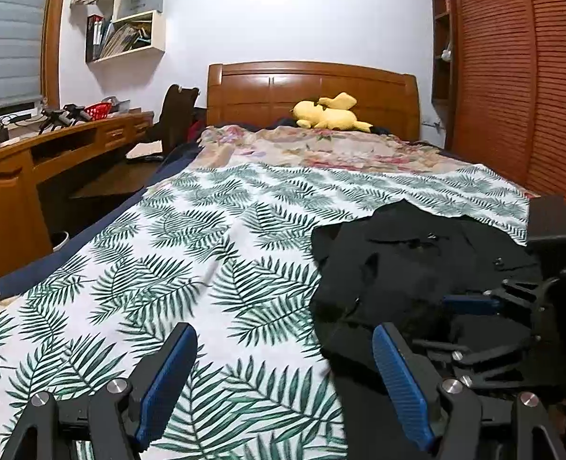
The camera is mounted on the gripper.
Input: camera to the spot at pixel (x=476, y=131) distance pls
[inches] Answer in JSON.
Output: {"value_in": 47.1}
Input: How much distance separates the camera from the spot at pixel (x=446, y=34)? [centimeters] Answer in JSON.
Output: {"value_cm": 140.0}
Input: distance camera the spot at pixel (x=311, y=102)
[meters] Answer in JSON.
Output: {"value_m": 1.560}
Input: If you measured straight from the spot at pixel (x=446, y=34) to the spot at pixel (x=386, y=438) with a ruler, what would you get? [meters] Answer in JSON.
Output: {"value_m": 2.185}
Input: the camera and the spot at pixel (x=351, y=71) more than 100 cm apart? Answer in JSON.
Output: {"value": true}
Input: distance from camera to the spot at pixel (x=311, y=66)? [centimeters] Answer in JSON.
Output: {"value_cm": 159.9}
